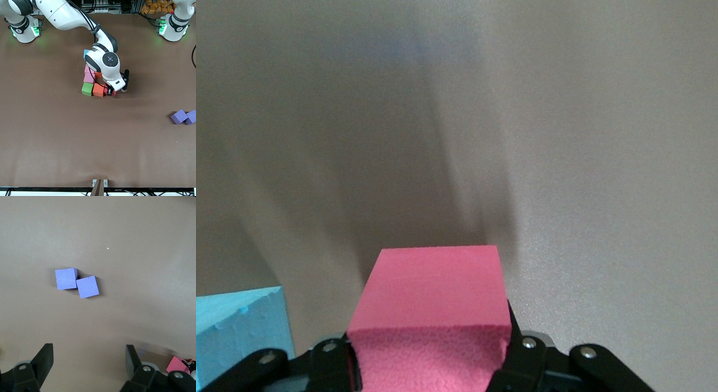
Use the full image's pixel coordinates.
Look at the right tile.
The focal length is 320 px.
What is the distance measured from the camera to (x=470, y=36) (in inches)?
6.85

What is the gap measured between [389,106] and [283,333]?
0.148m

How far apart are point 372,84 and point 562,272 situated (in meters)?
0.153

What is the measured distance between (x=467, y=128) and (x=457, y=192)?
36mm

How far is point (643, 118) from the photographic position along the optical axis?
17.4cm

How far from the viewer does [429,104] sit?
0.178 meters

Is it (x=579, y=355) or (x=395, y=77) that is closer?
(x=579, y=355)

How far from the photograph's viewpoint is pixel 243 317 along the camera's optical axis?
0.158 metres

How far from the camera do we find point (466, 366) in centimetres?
11.5

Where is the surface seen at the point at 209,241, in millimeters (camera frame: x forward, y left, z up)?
(189, 151, -27)

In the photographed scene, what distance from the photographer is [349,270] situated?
18.7cm

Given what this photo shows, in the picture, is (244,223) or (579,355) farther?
(244,223)

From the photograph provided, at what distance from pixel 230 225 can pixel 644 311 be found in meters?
0.251

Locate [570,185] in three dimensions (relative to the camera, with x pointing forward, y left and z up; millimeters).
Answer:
(178, -63, 6)

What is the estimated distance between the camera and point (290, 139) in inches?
7.19

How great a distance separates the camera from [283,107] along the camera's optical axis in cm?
18.1

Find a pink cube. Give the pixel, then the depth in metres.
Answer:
[433, 314], 0.117 metres
